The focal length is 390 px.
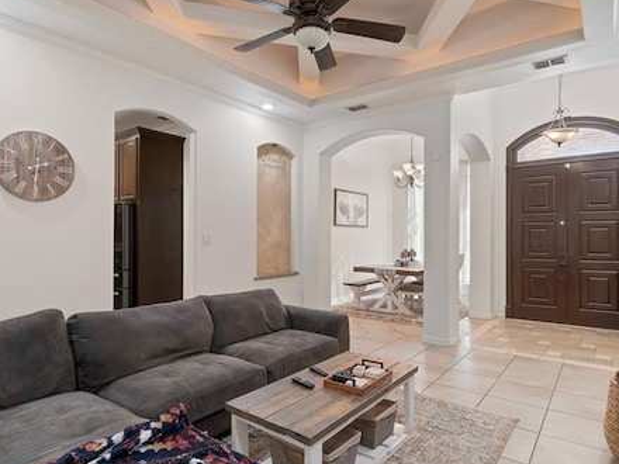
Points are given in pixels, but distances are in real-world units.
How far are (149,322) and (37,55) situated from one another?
2.35 meters

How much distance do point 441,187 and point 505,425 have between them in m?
2.69

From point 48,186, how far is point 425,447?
3388mm

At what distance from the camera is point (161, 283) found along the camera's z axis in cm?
447

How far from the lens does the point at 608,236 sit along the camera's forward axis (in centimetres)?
517

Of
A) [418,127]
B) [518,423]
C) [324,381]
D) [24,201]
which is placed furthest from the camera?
[418,127]

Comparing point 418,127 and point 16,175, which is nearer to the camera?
point 16,175

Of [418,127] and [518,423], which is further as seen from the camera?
[418,127]

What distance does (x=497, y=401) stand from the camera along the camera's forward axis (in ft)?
9.91

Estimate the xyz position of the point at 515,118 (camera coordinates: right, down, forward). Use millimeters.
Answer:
(3115, -1701, 5826)

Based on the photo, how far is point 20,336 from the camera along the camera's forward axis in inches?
83.6

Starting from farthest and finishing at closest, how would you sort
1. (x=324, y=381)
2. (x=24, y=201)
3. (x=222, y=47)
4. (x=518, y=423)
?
1. (x=222, y=47)
2. (x=24, y=201)
3. (x=518, y=423)
4. (x=324, y=381)

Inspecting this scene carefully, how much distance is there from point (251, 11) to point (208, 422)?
3.30 metres

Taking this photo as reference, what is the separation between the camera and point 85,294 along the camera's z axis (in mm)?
3487

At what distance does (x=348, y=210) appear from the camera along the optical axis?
784 cm

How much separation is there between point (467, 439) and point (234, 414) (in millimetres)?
1528

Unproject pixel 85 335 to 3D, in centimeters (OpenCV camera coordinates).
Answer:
(-130, 60, 235)

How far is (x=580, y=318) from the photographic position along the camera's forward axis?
5.35m

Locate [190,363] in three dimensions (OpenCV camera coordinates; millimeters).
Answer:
(-776, 868, 2628)

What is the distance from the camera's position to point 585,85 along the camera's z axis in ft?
17.4

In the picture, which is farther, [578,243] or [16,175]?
[578,243]

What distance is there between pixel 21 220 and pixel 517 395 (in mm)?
4147

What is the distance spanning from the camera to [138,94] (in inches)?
153
